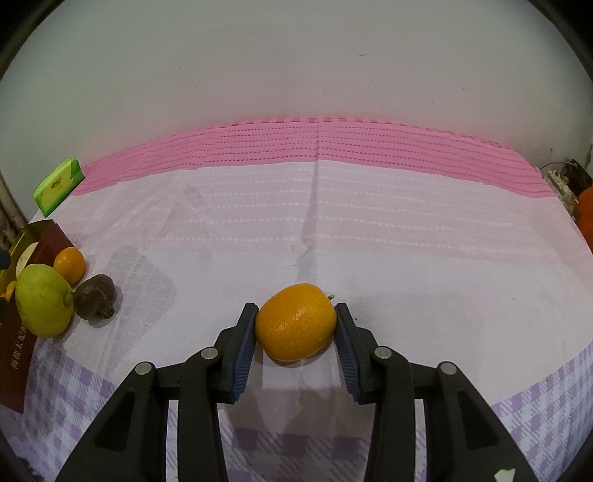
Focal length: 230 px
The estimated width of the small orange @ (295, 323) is 38 mm.
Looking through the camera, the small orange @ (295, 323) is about 95 mm away.
